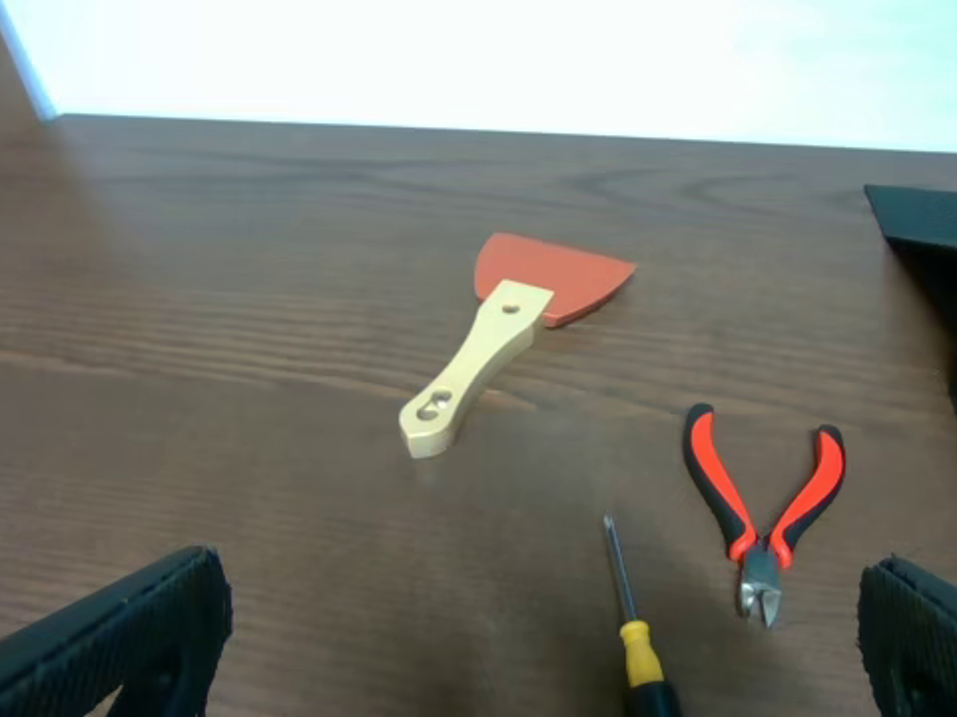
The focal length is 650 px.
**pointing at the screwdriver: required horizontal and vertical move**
right: 3.5 centimetres and down: 11.8 centimetres

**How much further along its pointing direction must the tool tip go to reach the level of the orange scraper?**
roughly 29.7 centimetres

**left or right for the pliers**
right

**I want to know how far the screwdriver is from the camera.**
roughly 21.9 centimetres

